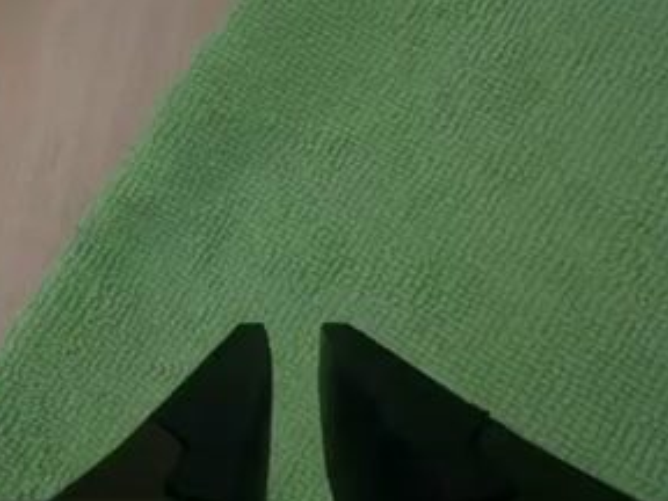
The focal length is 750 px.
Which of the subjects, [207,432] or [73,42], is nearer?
[207,432]

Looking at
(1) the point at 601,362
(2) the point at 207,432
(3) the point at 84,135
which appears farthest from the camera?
(3) the point at 84,135

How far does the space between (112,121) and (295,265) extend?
6.2 cm

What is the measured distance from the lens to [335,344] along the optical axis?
0.326ft

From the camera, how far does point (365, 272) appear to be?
161mm

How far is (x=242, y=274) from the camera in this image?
16.3 cm

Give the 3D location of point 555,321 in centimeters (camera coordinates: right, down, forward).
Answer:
(4.3, 1.4, 15.4)

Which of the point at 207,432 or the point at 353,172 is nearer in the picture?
the point at 207,432

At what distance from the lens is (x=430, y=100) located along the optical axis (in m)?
0.17

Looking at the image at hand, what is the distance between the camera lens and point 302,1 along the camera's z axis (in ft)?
0.57

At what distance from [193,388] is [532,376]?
89 mm

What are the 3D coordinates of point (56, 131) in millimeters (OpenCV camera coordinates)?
(-71, -30, 183)

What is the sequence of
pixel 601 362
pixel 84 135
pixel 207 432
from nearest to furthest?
pixel 207 432, pixel 601 362, pixel 84 135

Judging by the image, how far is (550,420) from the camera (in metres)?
0.15

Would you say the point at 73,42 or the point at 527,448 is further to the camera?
the point at 73,42

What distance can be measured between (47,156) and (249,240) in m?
0.06

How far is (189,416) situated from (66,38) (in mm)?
148

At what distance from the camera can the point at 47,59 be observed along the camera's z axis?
0.19m

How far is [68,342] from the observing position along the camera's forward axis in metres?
0.16

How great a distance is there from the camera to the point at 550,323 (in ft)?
0.51

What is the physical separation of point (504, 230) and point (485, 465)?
0.319 ft

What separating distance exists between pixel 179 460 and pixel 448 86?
0.404 feet

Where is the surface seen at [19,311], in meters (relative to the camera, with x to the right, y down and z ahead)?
(-0.076, 0.015, 0.173)
